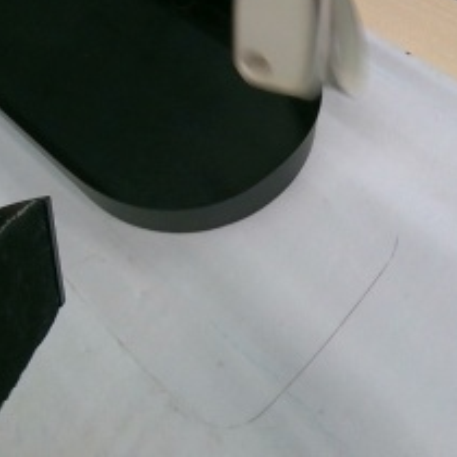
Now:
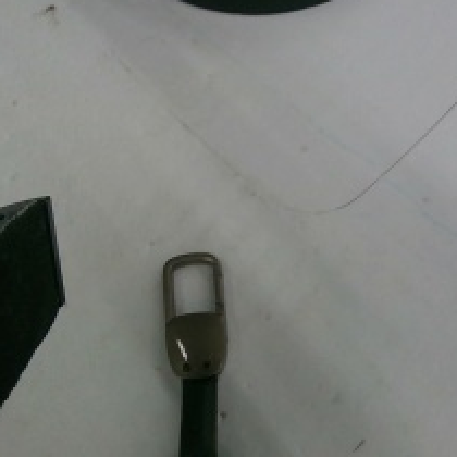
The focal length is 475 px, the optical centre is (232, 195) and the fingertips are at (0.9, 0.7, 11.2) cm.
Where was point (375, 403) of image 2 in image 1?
out of view
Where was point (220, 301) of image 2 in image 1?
out of view
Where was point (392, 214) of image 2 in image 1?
[293, 426]
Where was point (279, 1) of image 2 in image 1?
[202, 220]
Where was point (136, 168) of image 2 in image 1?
[77, 386]
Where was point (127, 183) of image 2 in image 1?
[69, 401]
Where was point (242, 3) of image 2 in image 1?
[171, 222]
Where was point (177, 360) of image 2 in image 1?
out of view
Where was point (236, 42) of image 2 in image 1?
[165, 260]
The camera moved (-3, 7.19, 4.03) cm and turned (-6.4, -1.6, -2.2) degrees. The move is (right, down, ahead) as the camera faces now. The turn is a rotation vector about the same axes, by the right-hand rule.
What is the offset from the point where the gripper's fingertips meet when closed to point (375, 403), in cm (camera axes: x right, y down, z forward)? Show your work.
In image 1: out of view, so can't triangulate
Depth by eye ≈ 15.4 cm
Right of the camera = (x - centre x) · depth / focal length = (375 - 232) · 15.4 / 475 = 4.6 cm
Down from the camera = (y - centre y) · depth / focal length = (403 - 195) · 15.4 / 475 = 6.7 cm
From the fingertips = (right, down, depth) - fingertips = (4.6, 6.7, 15.4) - (0.9, 0.7, 11.2) = (3.7, 6.0, 4.2) cm
Between the fingers? no
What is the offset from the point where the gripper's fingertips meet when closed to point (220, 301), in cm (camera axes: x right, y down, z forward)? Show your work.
In image 1: out of view, so can't triangulate
Depth by eye ≈ 16.3 cm
Right of the camera = (x - centre x) · depth / focal length = (220 - 232) · 16.3 / 475 = -0.4 cm
Down from the camera = (y - centre y) · depth / focal length = (301 - 195) · 16.3 / 475 = 3.6 cm
From the fingertips = (right, down, depth) - fingertips = (-0.4, 3.6, 16.3) - (0.9, 0.7, 11.2) = (-1.3, 2.9, 5.1) cm
Between the fingers? no
